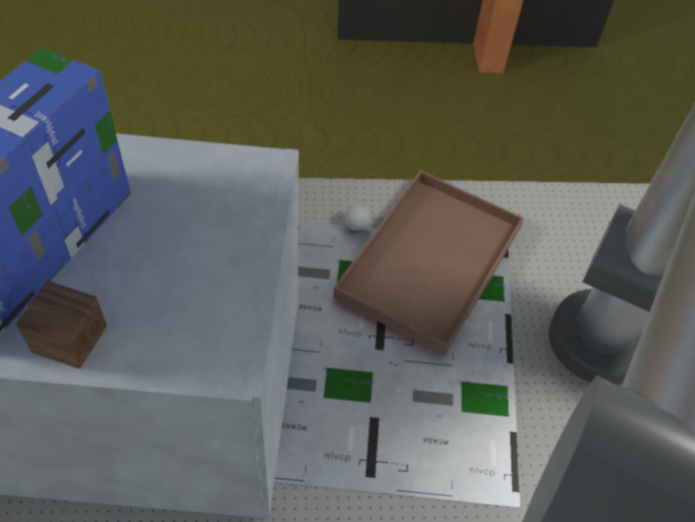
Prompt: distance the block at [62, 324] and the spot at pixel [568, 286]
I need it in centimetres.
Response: 73.8 cm

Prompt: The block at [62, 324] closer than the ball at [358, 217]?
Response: yes

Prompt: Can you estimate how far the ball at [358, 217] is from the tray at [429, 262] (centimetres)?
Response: 12.2 cm

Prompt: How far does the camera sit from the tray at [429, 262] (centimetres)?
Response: 113.6 cm

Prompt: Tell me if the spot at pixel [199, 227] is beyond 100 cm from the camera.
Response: no

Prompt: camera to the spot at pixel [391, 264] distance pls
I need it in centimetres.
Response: 113.0 cm

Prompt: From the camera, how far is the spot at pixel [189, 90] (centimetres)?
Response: 230.8 cm

